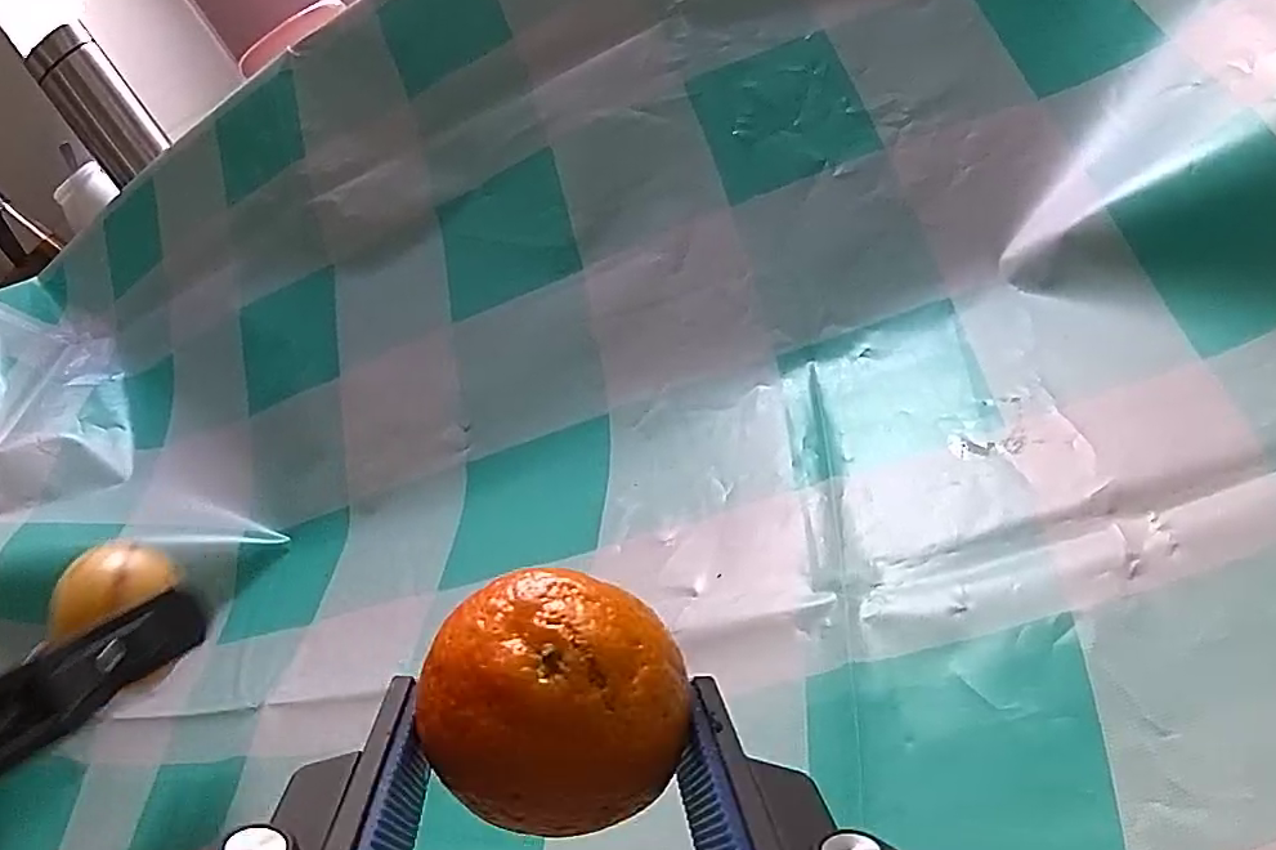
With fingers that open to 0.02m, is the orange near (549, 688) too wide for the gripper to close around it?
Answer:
Yes.
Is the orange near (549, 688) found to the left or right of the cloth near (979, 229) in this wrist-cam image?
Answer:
Left.
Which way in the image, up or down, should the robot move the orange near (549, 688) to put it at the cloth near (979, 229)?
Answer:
Up.
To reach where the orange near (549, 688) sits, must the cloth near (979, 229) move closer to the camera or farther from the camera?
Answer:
Closer.
